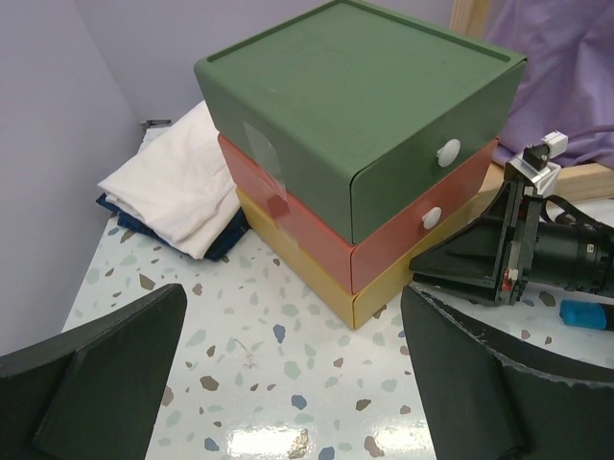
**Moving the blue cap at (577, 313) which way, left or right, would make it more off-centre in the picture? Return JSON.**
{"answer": "right"}

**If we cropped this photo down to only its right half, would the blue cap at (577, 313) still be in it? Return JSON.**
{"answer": "yes"}

